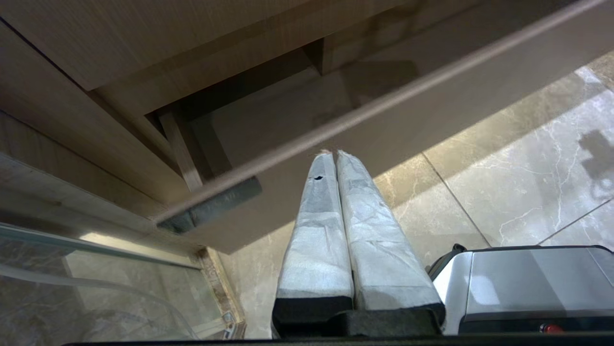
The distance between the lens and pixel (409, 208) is 773 millimetres.
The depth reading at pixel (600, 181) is 786 millimetres.
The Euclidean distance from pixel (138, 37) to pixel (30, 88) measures 97 millimetres.
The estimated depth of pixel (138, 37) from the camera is 261 millimetres.
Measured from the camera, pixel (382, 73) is 585 millimetres away.
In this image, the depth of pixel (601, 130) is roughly 835 millimetres.
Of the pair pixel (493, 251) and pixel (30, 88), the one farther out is pixel (493, 251).
